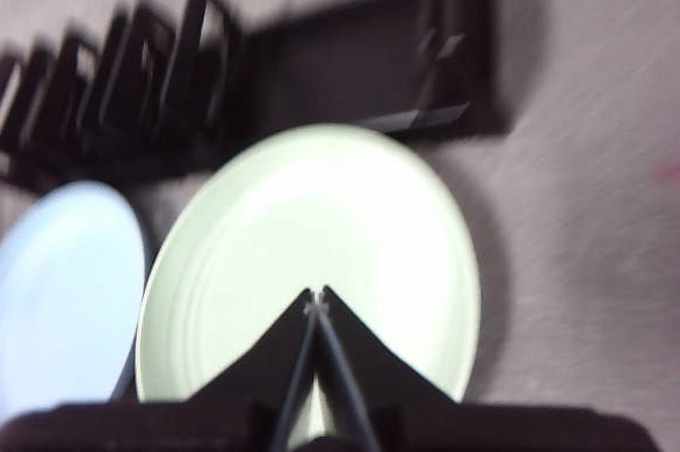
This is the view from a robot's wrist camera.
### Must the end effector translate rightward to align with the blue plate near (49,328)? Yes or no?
No.

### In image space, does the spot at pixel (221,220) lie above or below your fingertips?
Above.

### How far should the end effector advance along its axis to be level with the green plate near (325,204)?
17.2 cm.

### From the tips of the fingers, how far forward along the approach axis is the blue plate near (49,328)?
21.8 cm.

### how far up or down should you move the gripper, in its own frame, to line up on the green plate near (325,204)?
4.2 cm down.

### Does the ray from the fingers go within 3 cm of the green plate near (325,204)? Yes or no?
No.

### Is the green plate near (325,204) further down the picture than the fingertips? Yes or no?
No.

